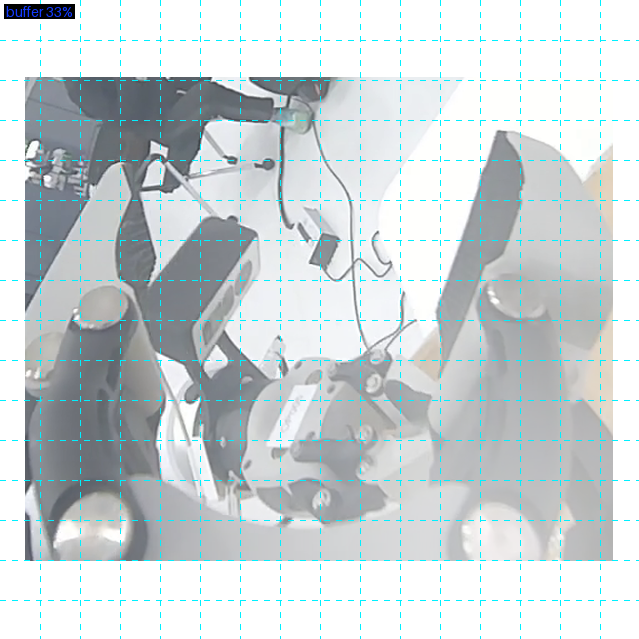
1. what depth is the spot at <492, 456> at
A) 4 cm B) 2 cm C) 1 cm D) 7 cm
D
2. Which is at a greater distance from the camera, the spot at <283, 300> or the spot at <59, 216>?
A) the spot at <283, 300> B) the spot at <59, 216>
B
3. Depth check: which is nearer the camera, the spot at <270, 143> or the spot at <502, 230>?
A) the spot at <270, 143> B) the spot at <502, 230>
B
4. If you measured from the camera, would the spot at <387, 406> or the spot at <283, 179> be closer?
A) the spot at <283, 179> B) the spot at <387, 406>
B
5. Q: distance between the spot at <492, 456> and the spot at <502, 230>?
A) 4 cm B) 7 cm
A
